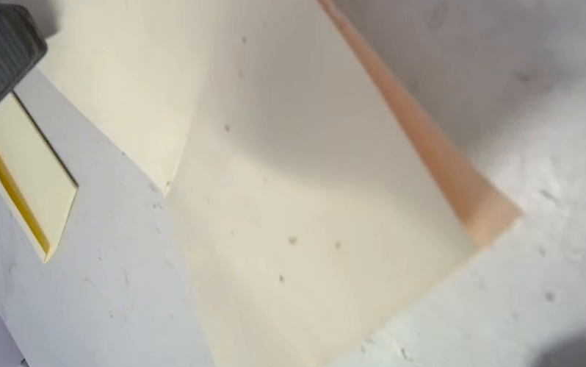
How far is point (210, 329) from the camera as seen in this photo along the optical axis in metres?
0.191

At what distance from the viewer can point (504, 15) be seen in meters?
0.070

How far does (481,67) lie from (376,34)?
0.061 feet

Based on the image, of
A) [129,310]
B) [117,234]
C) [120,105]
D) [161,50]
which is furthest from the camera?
[129,310]

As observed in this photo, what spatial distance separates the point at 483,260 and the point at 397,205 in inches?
0.73

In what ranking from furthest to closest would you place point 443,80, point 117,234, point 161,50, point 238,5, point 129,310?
1. point 129,310
2. point 117,234
3. point 161,50
4. point 238,5
5. point 443,80

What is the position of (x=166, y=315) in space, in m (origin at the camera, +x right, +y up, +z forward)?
(-0.055, -0.052, 0.222)

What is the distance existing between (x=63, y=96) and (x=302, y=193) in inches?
4.54

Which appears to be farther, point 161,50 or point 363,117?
point 161,50

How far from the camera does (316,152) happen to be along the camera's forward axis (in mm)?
109

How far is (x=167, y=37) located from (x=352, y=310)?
0.079 m

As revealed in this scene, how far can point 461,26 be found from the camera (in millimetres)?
75

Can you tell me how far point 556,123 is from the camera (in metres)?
0.074

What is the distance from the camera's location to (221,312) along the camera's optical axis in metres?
0.177

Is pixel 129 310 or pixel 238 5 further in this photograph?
pixel 129 310

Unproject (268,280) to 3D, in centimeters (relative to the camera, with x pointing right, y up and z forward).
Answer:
(-0.7, -2.5, 14.7)

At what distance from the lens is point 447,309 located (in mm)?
109

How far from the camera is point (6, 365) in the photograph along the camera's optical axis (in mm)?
703

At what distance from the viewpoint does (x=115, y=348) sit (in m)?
0.310

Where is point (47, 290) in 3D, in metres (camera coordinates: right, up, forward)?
(-0.179, -0.070, 0.371)

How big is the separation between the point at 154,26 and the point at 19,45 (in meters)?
0.043

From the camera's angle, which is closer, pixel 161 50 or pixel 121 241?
pixel 161 50
